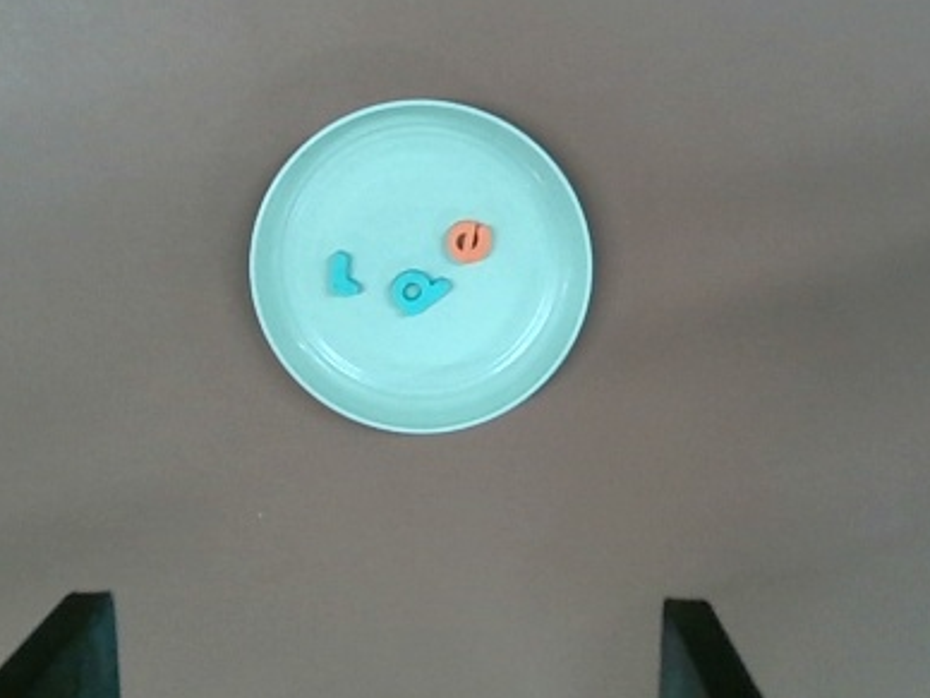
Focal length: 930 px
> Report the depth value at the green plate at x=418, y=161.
54.5 centimeters.
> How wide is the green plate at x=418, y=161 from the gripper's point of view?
20.0 centimeters.
